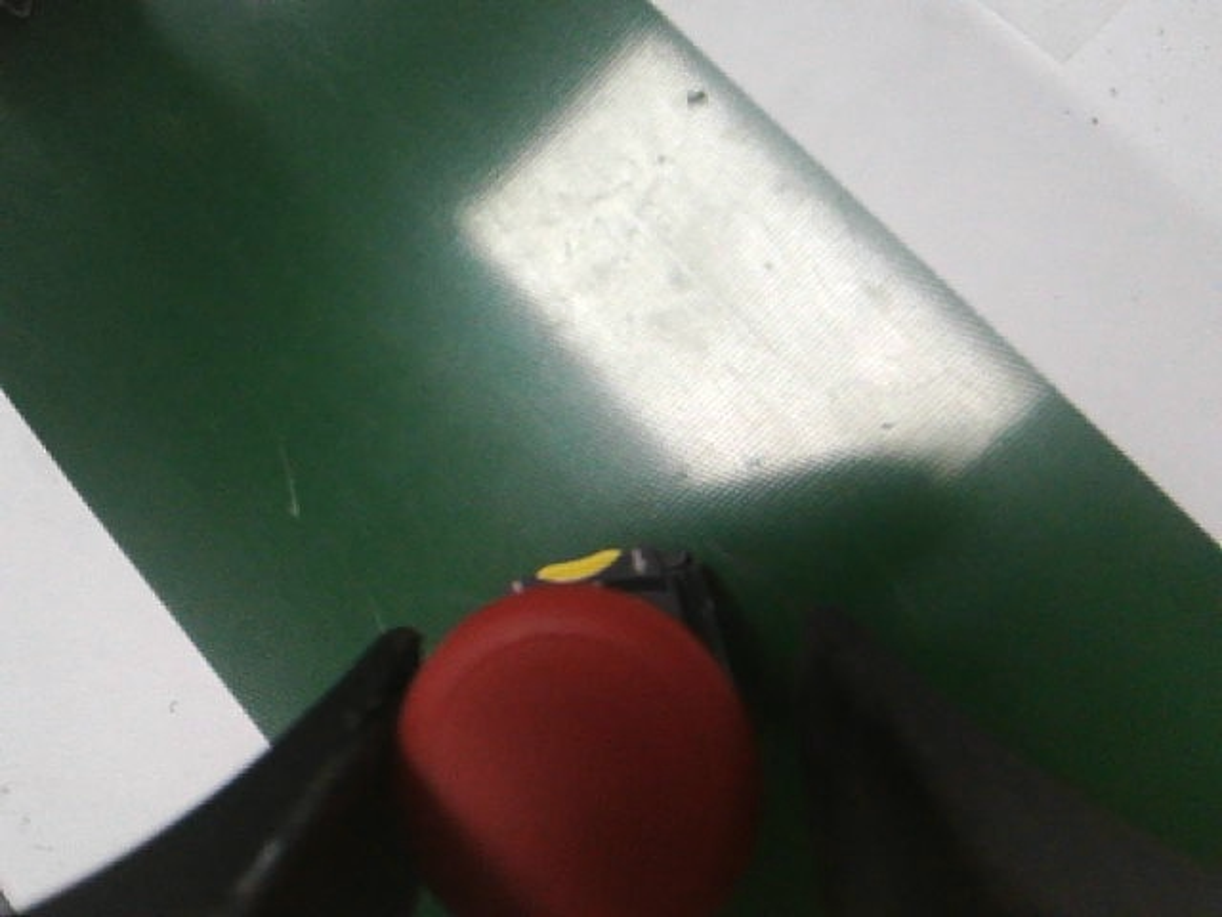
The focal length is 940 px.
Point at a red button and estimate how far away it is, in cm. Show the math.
Location: (575, 736)
Opposite edges: (401, 750), (753, 750)
Size in pixels = 753 - 401 = 352 px
Actual size ≈ 3.5 cm
Distance = focal length · actual size / size in pixels = 940 · 3.5 / 352 = 9.3 cm
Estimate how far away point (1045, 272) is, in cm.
23.1
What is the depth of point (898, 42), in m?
0.242
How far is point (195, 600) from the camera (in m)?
0.184
